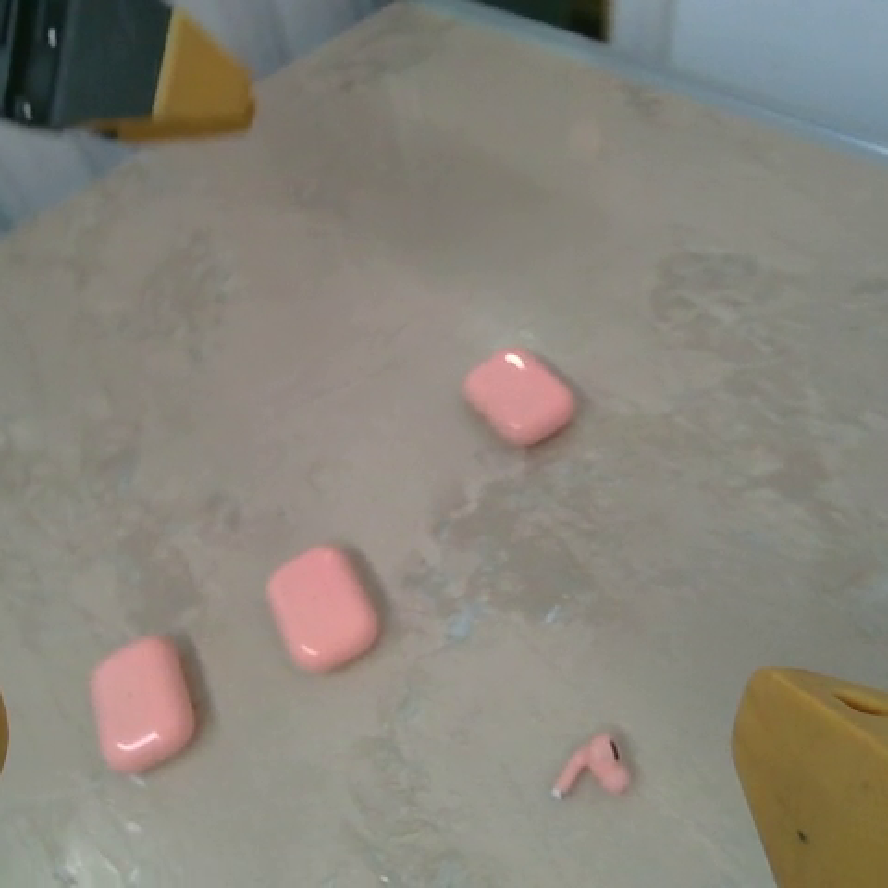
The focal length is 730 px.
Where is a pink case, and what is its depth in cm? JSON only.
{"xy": [137, 685], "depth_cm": 34.6}
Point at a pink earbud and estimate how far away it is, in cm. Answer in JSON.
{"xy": [598, 753], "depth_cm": 29.2}
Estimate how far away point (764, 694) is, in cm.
8.8
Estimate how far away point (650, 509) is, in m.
0.36
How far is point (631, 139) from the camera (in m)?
0.53
